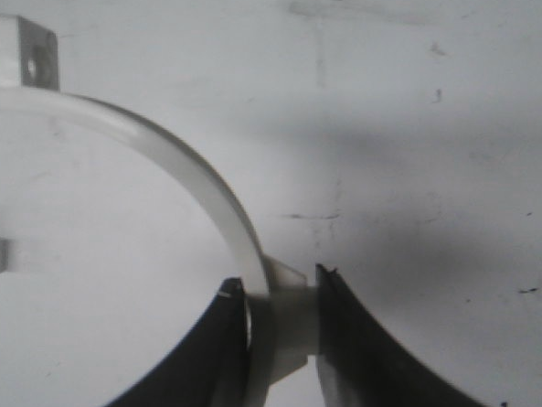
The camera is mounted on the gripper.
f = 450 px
Q: Could you tell me how far apart the point at x=27, y=217 and the point at x=507, y=358 really are? (Unit: cm)
A: 30.1 centimeters
Q: Straight-line distance, the point at x=234, y=64 to the point at x=271, y=303? (Unit: cm)
A: 18.8 centimeters
Q: Let me know the depth of the point at x=137, y=242. (Unit: cm)
A: 27.6 centimeters
Q: What's the distance to the point at x=523, y=252 from the camera position? (Unit: cm)
A: 26.8 centimeters
